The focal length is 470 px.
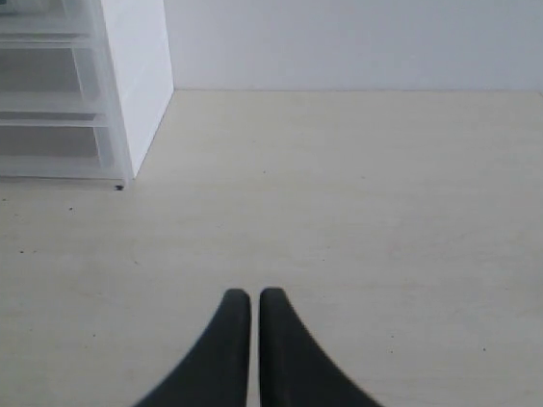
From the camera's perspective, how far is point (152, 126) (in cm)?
55.6

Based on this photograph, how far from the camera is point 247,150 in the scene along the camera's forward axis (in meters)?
0.541

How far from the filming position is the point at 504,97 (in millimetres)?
661

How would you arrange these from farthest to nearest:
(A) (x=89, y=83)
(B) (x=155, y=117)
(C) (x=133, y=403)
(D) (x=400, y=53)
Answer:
1. (D) (x=400, y=53)
2. (B) (x=155, y=117)
3. (A) (x=89, y=83)
4. (C) (x=133, y=403)

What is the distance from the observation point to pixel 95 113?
0.436 meters

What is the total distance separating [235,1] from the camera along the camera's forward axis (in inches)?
23.63

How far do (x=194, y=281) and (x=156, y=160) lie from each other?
0.196 meters

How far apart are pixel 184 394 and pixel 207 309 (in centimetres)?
28.4

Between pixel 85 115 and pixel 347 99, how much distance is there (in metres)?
0.357

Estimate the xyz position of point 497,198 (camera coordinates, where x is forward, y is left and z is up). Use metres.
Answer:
(0.466, -0.217, 0.005)

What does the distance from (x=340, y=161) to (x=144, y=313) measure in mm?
274

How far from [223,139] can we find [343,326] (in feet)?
0.974

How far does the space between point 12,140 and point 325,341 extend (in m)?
0.351

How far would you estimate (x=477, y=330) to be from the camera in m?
0.338

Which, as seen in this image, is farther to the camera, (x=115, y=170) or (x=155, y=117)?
(x=155, y=117)

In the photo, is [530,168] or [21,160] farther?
[530,168]

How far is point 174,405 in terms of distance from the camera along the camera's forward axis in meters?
0.068

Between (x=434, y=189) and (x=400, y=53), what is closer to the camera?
(x=434, y=189)

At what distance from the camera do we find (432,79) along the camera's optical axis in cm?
66.2

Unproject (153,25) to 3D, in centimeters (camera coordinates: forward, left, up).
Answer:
(54.9, 13.7, 20.7)

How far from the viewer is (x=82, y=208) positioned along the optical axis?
44.8cm

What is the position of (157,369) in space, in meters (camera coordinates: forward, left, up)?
(0.308, 0.074, -0.107)

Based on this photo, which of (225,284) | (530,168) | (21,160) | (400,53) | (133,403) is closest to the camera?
(133,403)
